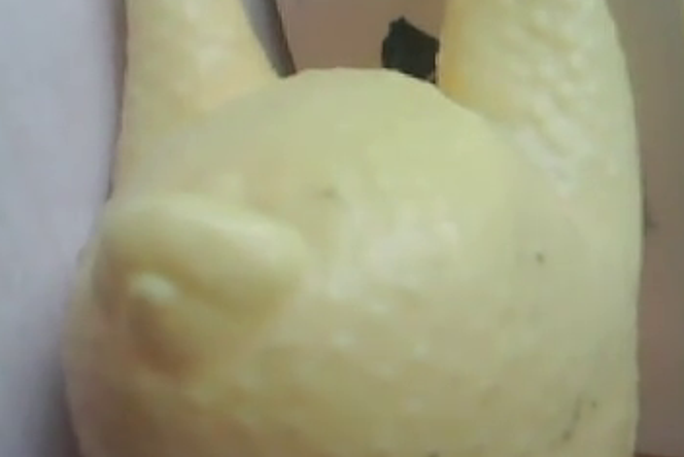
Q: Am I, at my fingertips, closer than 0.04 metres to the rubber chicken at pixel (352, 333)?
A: Yes.
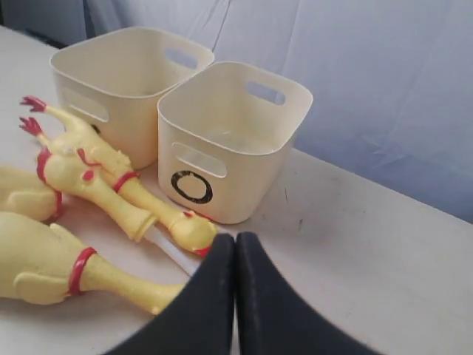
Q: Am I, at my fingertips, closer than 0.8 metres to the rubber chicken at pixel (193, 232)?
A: Yes.
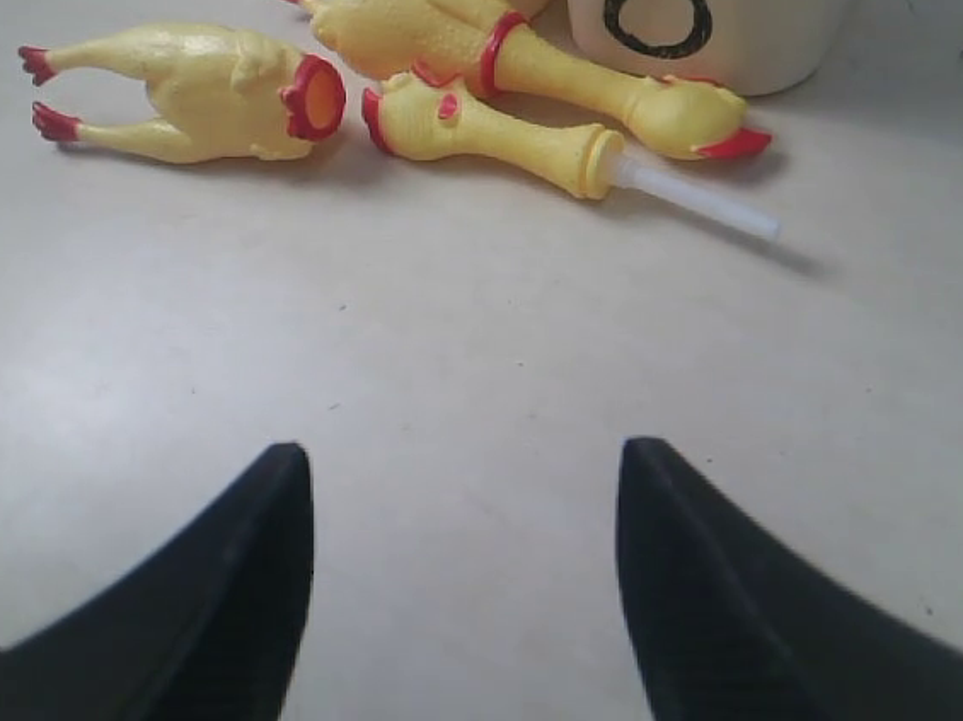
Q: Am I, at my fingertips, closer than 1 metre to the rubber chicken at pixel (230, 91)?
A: Yes.
